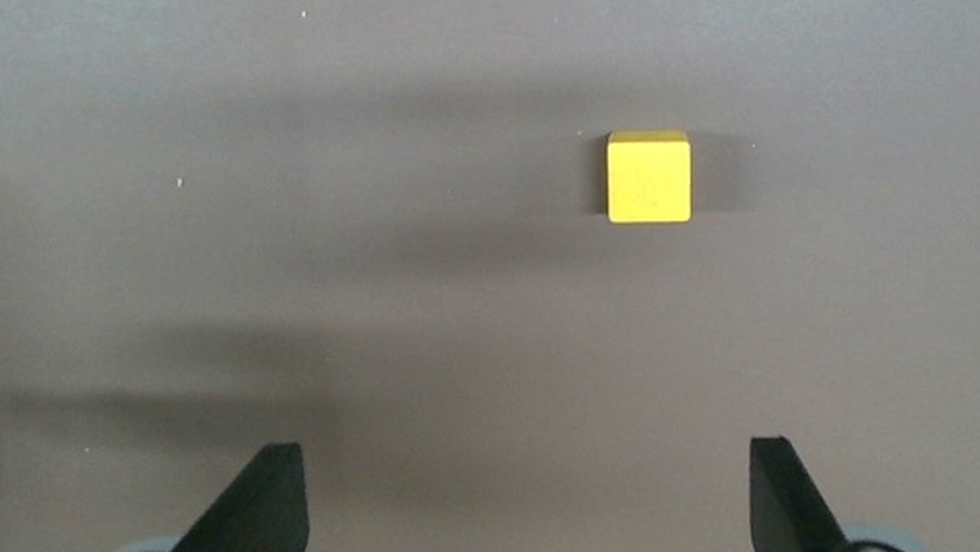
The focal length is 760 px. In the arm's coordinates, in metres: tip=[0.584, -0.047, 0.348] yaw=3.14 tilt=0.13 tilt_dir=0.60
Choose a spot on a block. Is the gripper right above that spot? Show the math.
Block: pixel (650, 179)
Where the gripper would land: (608, 179)
Error right in the image ≈ 0.026 m
Error up in the image ≈ 0.000 m
Image right, in the arm's axes = (cos(yaw), sin(yaw)) = (cos(3.14), sin(3.14)) = (-1.000, 0.002)
Image up, in the arm's axes = (-sin(yaw), cos(yaw)) = (-0.002, -1.000)
Move = error right * image right + error up * image up = 0.026 * (-1.000, 0.002) + 0.000 * (-0.002, -1.000) = (-0.026, 0.000) m
New position = tip + move = (0.584, -0.047) + (-0.026, 0.000) = (0.558, -0.047) m
Distance to move = sqrt((-0.026)^2 + 0.000^2) = 0.026 m
Lined up (within 0.02 m)? 0.026 >= 0.02, so no
